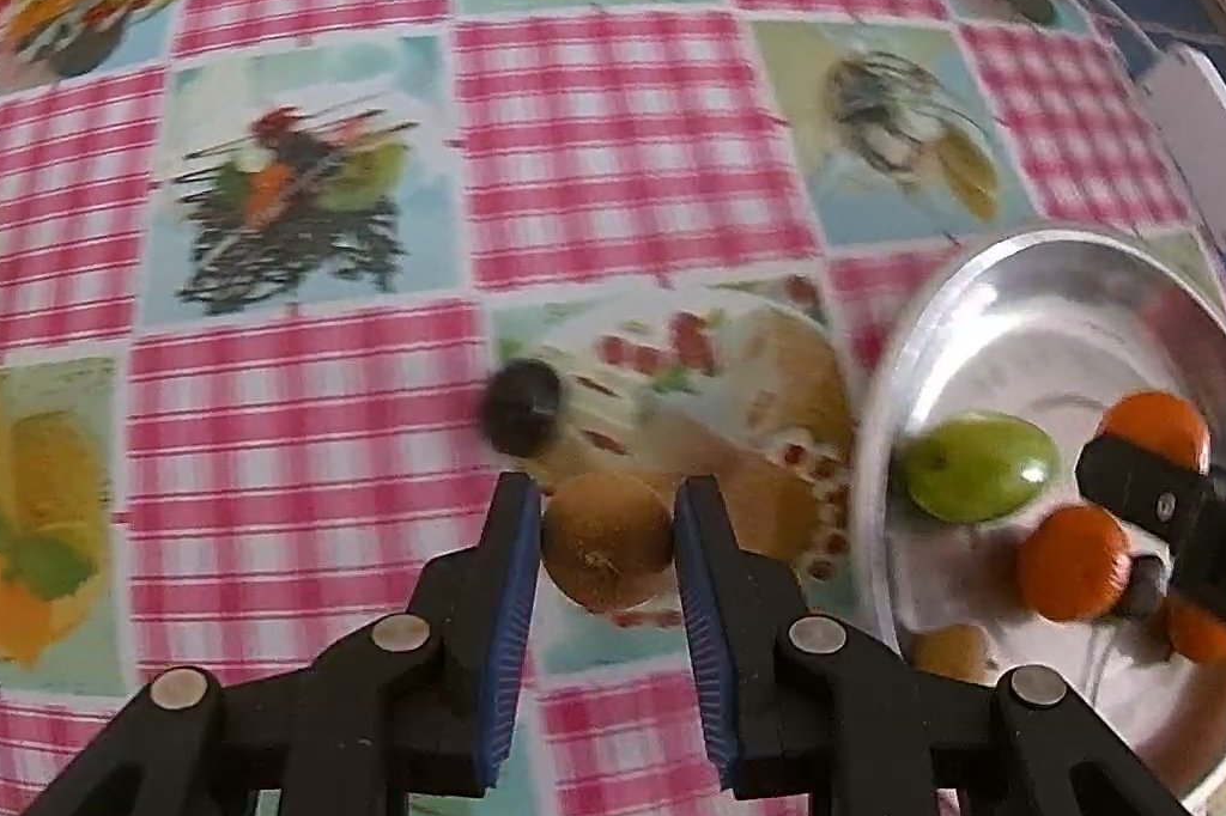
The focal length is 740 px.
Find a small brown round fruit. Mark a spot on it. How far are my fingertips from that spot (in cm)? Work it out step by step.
Where the fingertips would meet: pixel (597, 490), depth ≈ 13.1 cm
Small brown round fruit: pixel (608, 530), depth ≈ 11.9 cm
Ahead = object depth - fingertip depth = 11.9 - 13.1 = -1.2 cm
Right of the fingertips ≈ 0.2 cm
Down from the fingertips ≈ 0.4 cm
Distance = √(ahead² + right² + down²) = √((-1.2)² + 0.2² + 0.4²) = 1.3 cm
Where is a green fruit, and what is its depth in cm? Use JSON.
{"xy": [981, 464], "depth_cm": 19.7}
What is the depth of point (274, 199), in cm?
24.3
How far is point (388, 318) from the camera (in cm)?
22.8
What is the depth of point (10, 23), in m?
0.268
